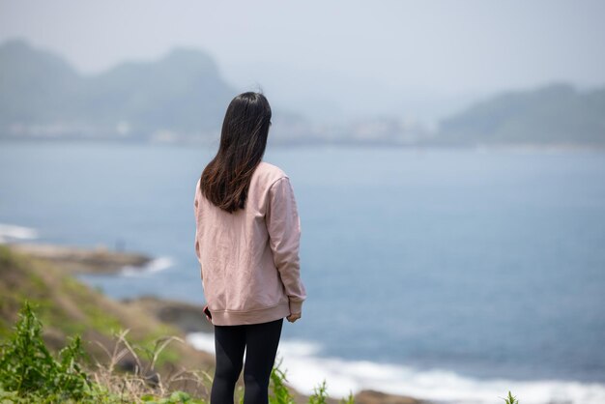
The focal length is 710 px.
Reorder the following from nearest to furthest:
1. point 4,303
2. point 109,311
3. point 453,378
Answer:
point 4,303 → point 109,311 → point 453,378

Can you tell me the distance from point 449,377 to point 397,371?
1.91 meters

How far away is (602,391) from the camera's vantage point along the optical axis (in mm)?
22984

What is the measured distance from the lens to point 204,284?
3414 mm

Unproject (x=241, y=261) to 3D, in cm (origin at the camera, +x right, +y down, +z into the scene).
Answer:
(-28, 27, 325)

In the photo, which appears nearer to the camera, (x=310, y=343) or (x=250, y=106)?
(x=250, y=106)

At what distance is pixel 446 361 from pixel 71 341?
24.1 metres

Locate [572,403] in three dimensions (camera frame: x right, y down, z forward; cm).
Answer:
(822, 613, 2150)

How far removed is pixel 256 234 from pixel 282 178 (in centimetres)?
28

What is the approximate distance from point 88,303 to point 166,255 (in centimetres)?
2967

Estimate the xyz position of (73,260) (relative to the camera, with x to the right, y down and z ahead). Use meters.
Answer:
(-11.99, 3.07, 37.06)

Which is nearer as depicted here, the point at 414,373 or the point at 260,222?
the point at 260,222

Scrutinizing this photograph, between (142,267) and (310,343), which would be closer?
(310,343)

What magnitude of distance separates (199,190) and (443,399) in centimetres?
1857

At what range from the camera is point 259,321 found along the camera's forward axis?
10.7ft

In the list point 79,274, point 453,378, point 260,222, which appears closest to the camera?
point 260,222

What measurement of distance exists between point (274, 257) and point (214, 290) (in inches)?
14.8

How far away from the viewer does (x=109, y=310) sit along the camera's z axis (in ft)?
61.4

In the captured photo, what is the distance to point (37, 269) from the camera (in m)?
17.3

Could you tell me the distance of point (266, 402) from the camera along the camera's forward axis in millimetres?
3383

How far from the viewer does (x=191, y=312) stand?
2678cm

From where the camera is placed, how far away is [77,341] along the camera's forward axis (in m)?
4.21

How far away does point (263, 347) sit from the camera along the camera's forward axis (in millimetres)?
3299
